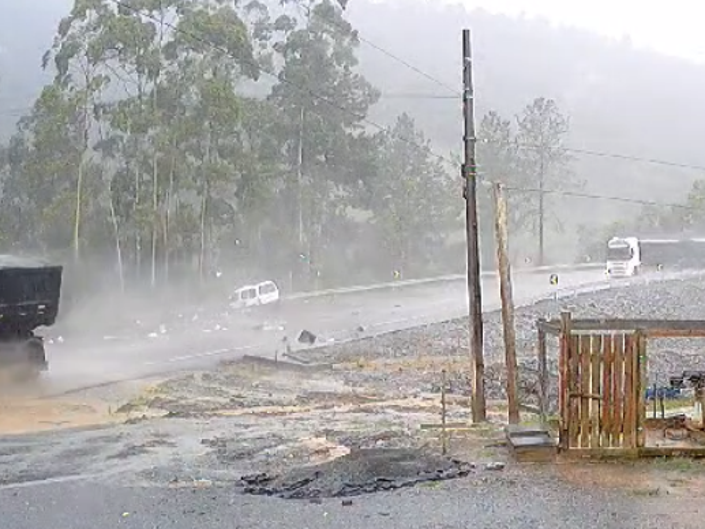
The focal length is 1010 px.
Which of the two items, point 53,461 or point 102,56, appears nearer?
point 53,461

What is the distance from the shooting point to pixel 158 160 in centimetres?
5114

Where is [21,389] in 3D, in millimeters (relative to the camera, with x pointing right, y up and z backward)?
(-8432, -3176, -25990)

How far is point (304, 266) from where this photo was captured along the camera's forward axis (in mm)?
64137

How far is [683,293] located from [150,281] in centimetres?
2756

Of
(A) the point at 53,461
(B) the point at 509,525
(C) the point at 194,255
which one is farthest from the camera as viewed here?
(C) the point at 194,255

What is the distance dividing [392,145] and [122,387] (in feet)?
167

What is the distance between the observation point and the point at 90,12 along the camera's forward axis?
4781 centimetres

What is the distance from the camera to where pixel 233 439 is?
18095 mm

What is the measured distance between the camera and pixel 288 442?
17371mm

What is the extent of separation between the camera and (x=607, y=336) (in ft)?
46.0

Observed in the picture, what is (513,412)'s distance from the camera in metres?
16.4

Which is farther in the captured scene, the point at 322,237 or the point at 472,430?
the point at 322,237

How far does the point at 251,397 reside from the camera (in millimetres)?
25809

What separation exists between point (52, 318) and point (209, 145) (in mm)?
26298

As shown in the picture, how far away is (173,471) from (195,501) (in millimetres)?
2371

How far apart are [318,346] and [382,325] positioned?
7981 millimetres

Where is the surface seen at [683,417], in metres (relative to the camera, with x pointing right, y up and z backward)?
(5.38, -2.49, -16.37)

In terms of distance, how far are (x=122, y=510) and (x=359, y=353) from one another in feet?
74.0

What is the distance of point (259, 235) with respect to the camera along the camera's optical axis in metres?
61.5

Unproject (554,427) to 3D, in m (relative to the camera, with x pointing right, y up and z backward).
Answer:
(3.31, -2.67, -16.56)

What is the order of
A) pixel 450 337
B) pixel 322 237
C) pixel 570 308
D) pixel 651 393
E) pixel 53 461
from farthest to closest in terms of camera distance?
pixel 322 237, pixel 570 308, pixel 450 337, pixel 651 393, pixel 53 461

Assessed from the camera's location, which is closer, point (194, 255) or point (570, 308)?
point (570, 308)
